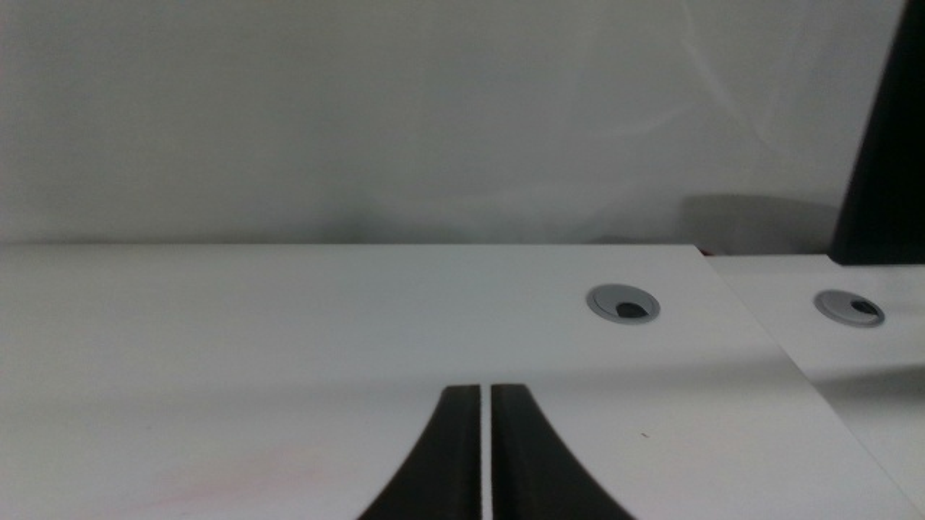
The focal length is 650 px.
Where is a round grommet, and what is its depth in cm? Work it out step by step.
Position in the image: (622, 304)
Edges: (588, 304), (658, 304)
Span in the image = 658 - 588 = 70 px
Actual span ≈ 5.7 cm
Depth = focal length · actual span / span in the image = 650 · 5.7 / 70 = 52.9 cm
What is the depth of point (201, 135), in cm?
53.4
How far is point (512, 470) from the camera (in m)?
0.09
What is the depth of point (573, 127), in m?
0.59
